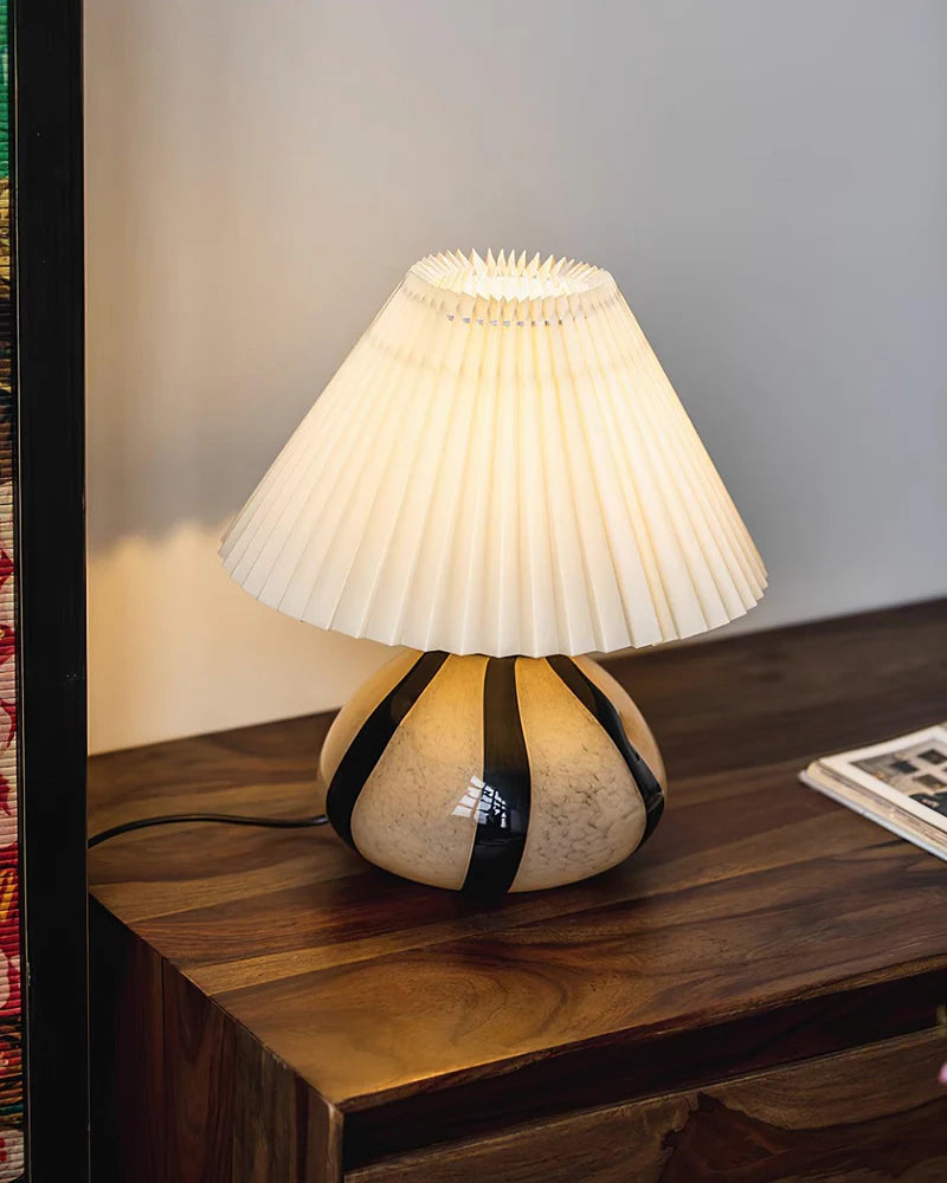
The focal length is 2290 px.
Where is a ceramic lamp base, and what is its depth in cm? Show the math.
Pixel: (493, 771)
Endpoints: (320, 764), (663, 776)
Apparent span = √((663 - 320)² + (776 - 764)²) = 343 px
True span ≈ 20.0 cm
Distance = focal length × true span / apparent span = 2290 × 20.0 / 343 = 133.5 cm
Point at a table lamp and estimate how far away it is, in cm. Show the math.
Pixel: (496, 569)
Endpoints: (491, 891), (501, 252)
Apparent span = √((501 - 491)² + (891 - 252)²) = 639 px
True span ≈ 35.8 cm
Distance = focal length × true span / apparent span = 2290 × 35.8 / 639 = 128.3 cm
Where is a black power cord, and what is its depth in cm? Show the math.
Pixel: (207, 816)
Endpoints: (89, 840), (328, 819)
Apparent span = √((328 - 89)² + (840 - 819)²) = 240 px
True span ≈ 15.0 cm
Distance = focal length × true span / apparent span = 2290 × 15.0 / 240 = 143.1 cm
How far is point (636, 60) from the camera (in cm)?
159.6
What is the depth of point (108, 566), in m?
1.50
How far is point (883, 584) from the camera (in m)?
1.86
